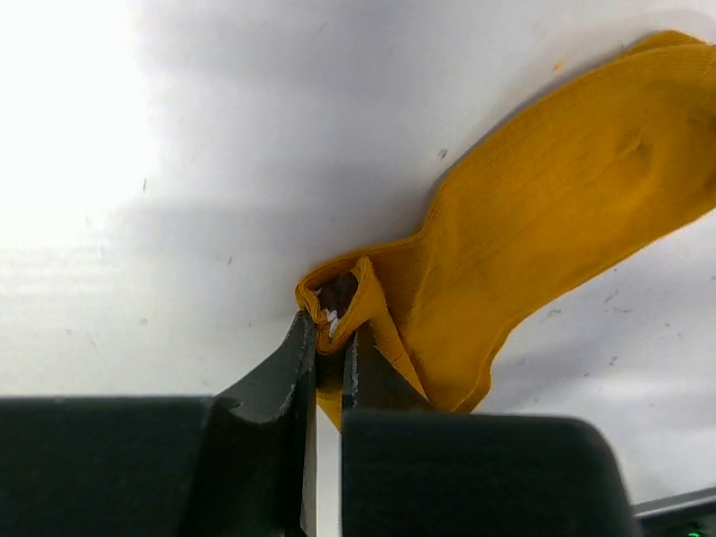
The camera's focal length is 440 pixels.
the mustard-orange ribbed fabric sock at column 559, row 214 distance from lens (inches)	6
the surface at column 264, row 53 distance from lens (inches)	4
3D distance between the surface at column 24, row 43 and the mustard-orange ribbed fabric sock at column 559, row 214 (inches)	6
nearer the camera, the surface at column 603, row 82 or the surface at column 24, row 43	surface at column 24, row 43
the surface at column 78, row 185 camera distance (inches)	5
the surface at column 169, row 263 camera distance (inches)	5
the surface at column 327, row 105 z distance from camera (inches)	5
